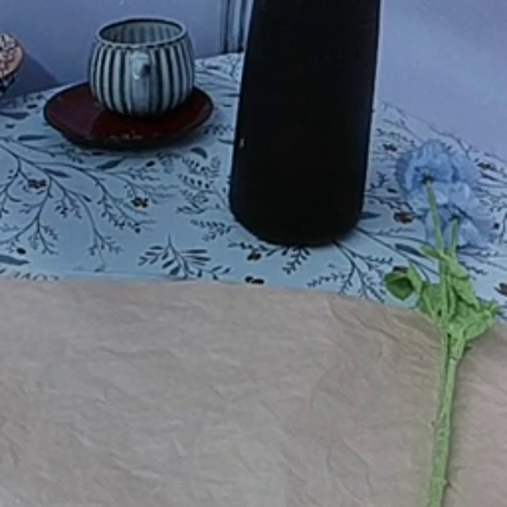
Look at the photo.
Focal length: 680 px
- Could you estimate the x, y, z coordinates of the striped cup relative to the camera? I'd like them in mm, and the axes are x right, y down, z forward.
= (-121, -176, 554)
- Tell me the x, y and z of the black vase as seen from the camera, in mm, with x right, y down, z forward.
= (14, -93, 413)
